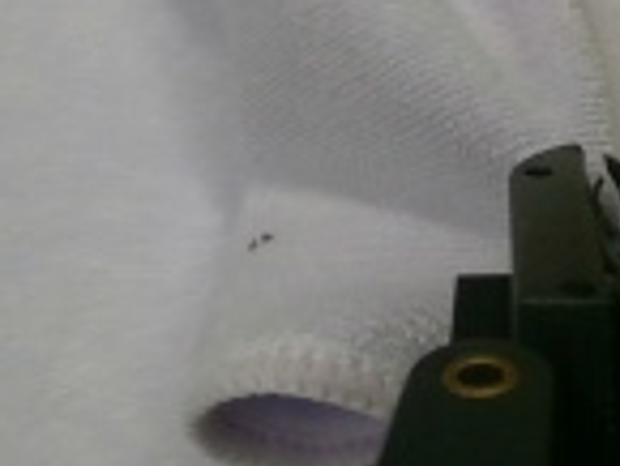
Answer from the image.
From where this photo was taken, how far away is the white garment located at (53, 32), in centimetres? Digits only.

19.3

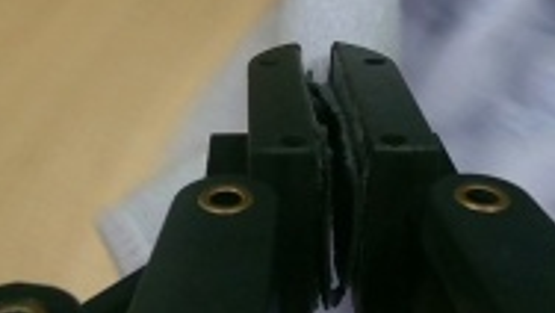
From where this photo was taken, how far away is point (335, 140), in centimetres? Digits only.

10.2

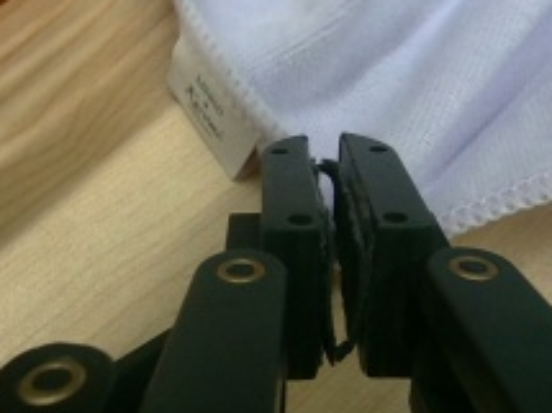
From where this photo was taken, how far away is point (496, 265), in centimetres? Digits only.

7.4

